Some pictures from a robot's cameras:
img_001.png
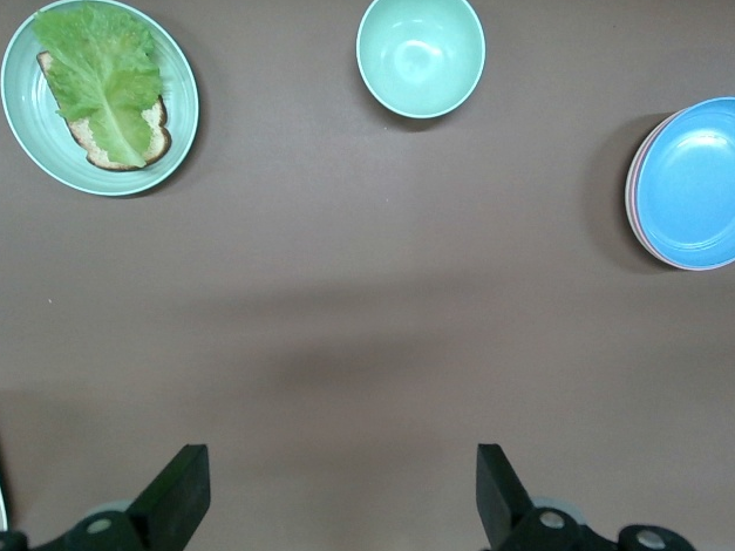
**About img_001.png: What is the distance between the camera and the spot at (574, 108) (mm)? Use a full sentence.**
Along the camera's viewing axis, the spot at (574, 108) is 543 mm out.

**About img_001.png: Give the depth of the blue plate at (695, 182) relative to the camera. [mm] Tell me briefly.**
The blue plate at (695, 182) sits 557 mm from the camera.

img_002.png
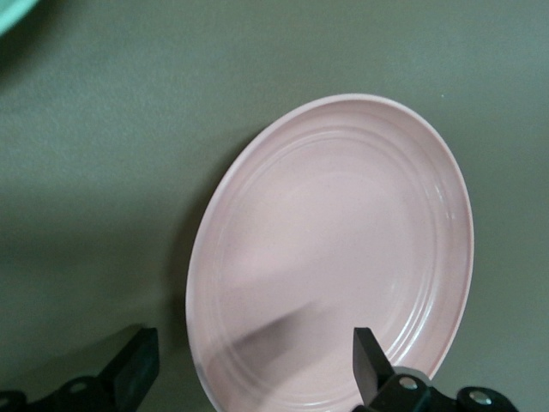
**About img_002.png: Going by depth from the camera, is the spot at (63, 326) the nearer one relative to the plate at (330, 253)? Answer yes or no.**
Yes

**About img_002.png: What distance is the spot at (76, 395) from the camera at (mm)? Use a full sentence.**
Measured from the camera, the spot at (76, 395) is 100 mm away.

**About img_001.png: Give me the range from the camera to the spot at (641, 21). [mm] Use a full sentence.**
Seen from the camera, the spot at (641, 21) lies at a depth of 532 mm.

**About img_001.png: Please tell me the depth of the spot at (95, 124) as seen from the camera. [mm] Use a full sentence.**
The spot at (95, 124) appears at a camera distance of 481 mm.

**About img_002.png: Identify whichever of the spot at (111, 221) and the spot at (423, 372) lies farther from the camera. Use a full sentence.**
Between the spot at (111, 221) and the spot at (423, 372), the greater distance from the camera belongs to the spot at (423, 372).

